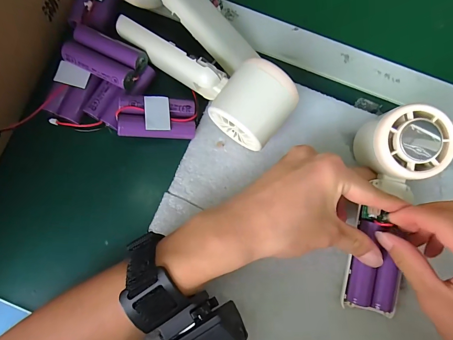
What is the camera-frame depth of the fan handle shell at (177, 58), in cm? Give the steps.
Edges: (116, 21), (221, 89)
Real size across the view: about 10.4 cm
Size in pixels = sqrt((221 - 116)^2 + (89 - 21)^2) = 125 px
Focal length: about 290 px
Depth = focal length * real size / size in pixels = 290 * 10.4 / 125 = 24.1 cm
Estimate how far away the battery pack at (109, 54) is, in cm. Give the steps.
Edges: (67, 41), (138, 76)
Real size across the view: about 6.8 cm
Size in pixels = sqrt((138 - 67)^2 + (76 - 41)^2) = 79 px
Depth = focal length * real size / size in pixels = 290 * 6.8 / 79 = 25.0 cm
